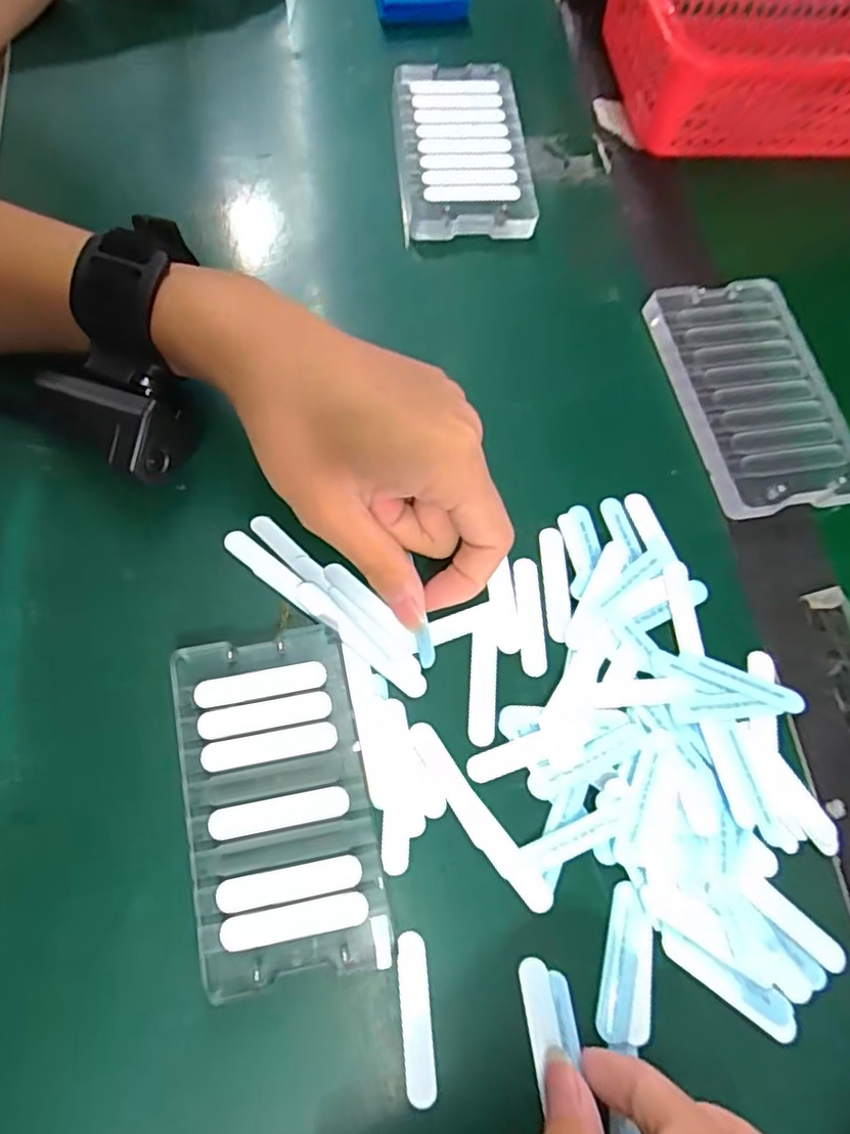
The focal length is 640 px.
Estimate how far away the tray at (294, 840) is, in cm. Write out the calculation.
Edges: (251, 643), (299, 972)
True size ≈ 12.5 cm
Size in the image = √((299 - 251)² + (972 - 643)²) = 332 px
Distance = focal length × true size / size in the image = 640 × 12.5 / 332 = 24.1 cm
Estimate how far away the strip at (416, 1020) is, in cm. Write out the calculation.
Edges: (409, 930), (423, 1110)
True size ≈ 6.3 cm
Size in the image = √((423 - 409)² + (1110 - 930)²) = 181 px
Distance = focal length × true size / size in the image = 640 × 6.3 / 181 = 22.3 cm
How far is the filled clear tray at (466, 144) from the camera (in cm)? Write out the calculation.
Edges: (466, 65), (464, 238)
True size ≈ 9.7 cm
Size in the image = √((466 - 464)² + (238 - 65)²) = 173 px
Distance = focal length × true size / size in the image = 640 × 9.7 / 173 = 35.9 cm
